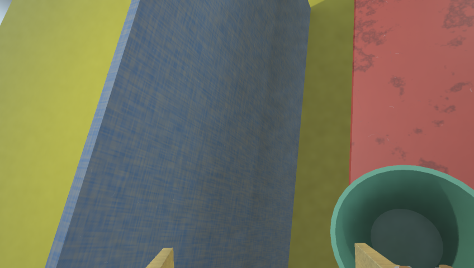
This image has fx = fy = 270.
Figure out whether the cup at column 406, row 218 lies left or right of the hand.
From the hand's current position, the cup at column 406, row 218 is to the right.
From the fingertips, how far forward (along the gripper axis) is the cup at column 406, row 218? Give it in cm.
The along-axis distance from the fingertips to the cup at column 406, row 218 works out to 11.0 centimeters.
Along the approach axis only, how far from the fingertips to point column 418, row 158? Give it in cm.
Only counting the approach direction, point column 418, row 158 is forward of the fingertip plane by 12.3 centimeters.
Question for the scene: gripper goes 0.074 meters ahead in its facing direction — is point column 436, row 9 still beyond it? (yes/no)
yes
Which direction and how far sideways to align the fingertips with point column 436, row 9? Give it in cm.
Taken left-right from the claw, point column 436, row 9 is located 20.0 centimeters right.
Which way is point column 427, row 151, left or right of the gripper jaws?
From the hand's current position, point column 427, row 151 is to the right.
